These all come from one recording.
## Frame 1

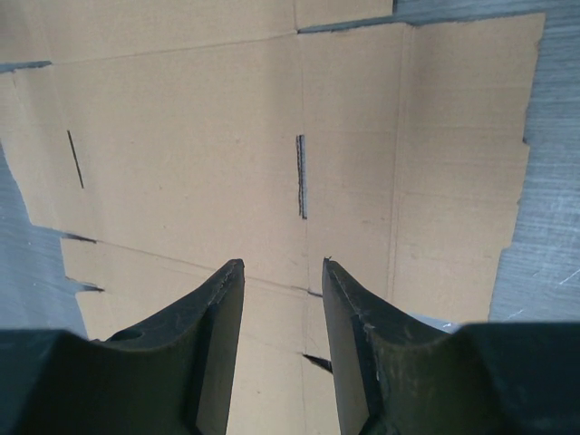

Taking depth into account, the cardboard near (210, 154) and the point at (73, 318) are 359 mm apart.
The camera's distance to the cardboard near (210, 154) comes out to 277 mm.
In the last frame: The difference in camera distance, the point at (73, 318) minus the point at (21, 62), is 135 mm.
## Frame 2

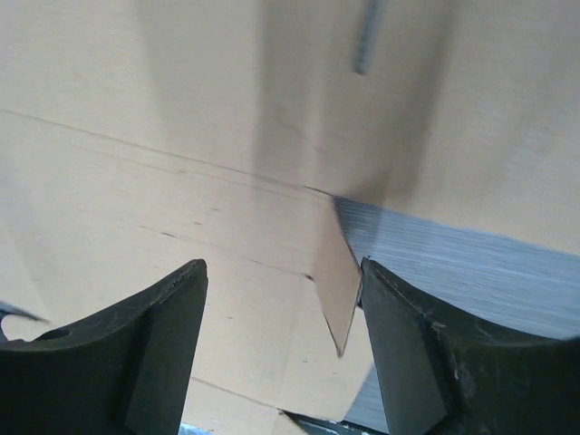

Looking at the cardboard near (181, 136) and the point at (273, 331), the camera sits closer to the cardboard near (181, 136).
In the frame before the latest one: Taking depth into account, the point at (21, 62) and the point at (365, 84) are 346 mm apart.
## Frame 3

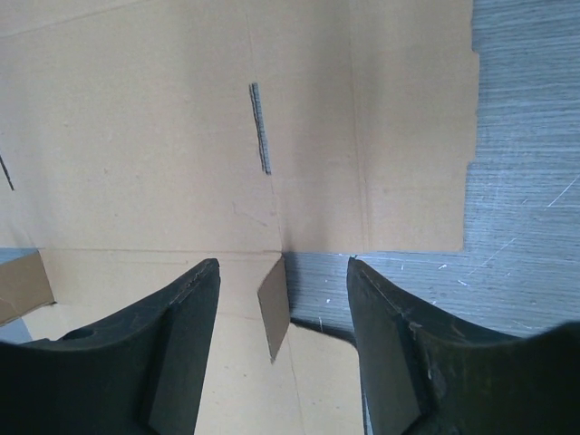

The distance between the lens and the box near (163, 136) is 260 mm.
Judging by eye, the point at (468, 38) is 186 mm from the camera.
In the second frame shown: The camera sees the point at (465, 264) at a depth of 183 mm.
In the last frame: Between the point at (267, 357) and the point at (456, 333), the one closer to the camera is the point at (456, 333).
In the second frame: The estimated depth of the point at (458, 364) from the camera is 64 mm.
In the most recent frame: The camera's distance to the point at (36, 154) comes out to 303 mm.
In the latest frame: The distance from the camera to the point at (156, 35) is 233 mm.
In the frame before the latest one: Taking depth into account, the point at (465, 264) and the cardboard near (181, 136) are 162 mm apart.
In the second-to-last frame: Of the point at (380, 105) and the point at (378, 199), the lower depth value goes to the point at (380, 105).
